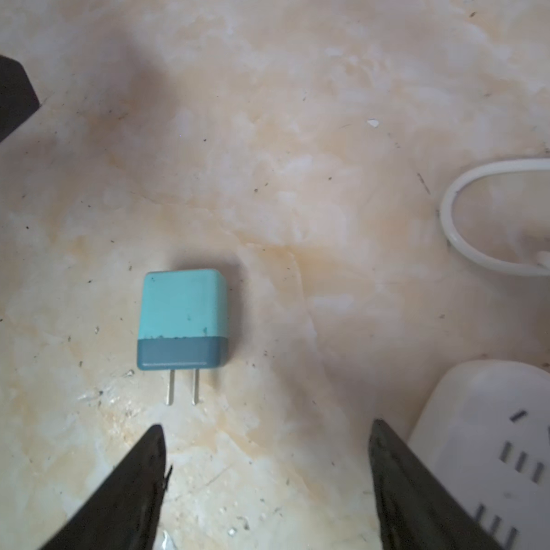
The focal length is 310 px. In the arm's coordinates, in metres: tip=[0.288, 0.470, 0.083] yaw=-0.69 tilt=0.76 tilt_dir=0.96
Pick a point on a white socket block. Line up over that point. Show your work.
White socket block: pixel (532, 453)
Going straight down, the gripper lands at: (270, 412)
Gap right in the picture ≈ 0.105 m
Gap up in the picture ≈ -0.012 m
Picture right, in the arm's axes = (cos(yaw), sin(yaw)) = (cos(-0.69), sin(-0.69)) = (0.771, -0.637)
Picture up, in the arm's axes = (-sin(yaw), cos(yaw)) = (0.637, 0.771)
Move = gap right · picture right + gap up · picture up = 0.105 · (0.771, -0.637) + (-0.012) · (0.637, 0.771) = (0.073, -0.076) m
Goal = tip + move = (0.288, 0.470) + (0.073, -0.076) = (0.361, 0.394) m
Distance to move = √(0.073² + (-0.076)²) = 0.105 m
Lined up to begin with (within 0.02 m)? 0.105 ≥ 0.02, so no
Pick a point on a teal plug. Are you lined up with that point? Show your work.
Teal plug: pixel (183, 321)
Going straight down, the gripper lands at: (270, 412)
Gap right in the picture ≈ -0.040 m
Gap up in the picture ≈ 0.041 m
Picture right, in the arm's axes = (cos(yaw), sin(yaw)) = (cos(-0.69), sin(-0.69)) = (0.771, -0.637)
Picture up, in the arm's axes = (-sin(yaw), cos(yaw)) = (0.637, 0.771)
Move = gap right · picture right + gap up · picture up = -0.040 · (0.771, -0.637) + 0.041 · (0.637, 0.771) = (-0.005, 0.057) m
Goal = tip + move = (0.288, 0.470) + (-0.005, 0.057) = (0.283, 0.527) m
Distance to move = √((-0.005)² + 0.057²) = 0.057 m
Lined up (within 0.02 m)? 0.057 ≥ 0.02, so no
